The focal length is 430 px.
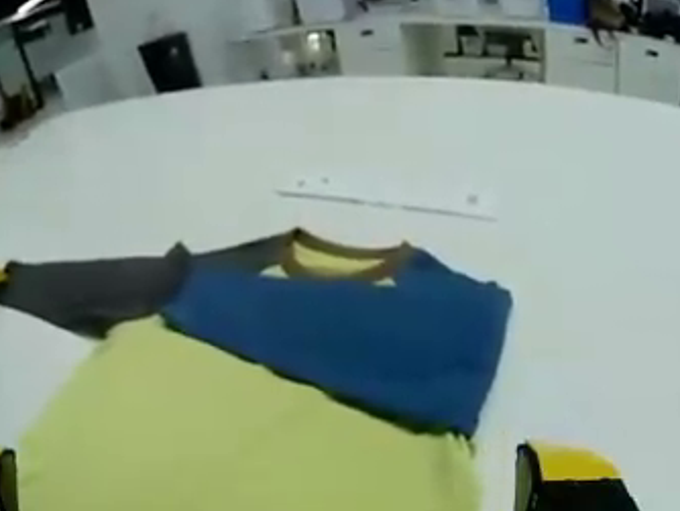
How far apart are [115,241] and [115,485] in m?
0.38

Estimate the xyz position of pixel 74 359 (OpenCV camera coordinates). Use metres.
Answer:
(-0.260, 0.105, 0.360)

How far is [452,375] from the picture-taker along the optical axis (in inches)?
11.81

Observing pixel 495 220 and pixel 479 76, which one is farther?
pixel 479 76

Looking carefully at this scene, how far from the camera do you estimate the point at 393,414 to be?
0.930ft

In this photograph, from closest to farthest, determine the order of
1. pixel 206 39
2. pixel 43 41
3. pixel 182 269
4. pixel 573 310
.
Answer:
pixel 573 310, pixel 182 269, pixel 206 39, pixel 43 41

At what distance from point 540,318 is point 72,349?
0.45 metres

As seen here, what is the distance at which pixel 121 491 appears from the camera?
0.24 meters

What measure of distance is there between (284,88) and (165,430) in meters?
0.97

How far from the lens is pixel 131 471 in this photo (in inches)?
10.15

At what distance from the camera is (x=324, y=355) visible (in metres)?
0.33

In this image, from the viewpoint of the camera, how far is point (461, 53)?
4.21 metres

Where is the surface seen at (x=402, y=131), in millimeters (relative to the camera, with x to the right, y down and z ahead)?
(109, -208, 706)

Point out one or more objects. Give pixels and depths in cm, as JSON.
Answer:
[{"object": "blue panel", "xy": [353, 336], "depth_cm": 34.5}, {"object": "garment", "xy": [271, 489], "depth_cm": 24.6}, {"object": "thin pale strip", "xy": [389, 196], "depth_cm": 53.5}, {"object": "white table", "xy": [597, 163], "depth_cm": 55.1}]

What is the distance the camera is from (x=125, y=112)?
1.25m

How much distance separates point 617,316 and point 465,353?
0.16 metres

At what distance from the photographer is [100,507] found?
231 mm

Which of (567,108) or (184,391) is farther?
(567,108)
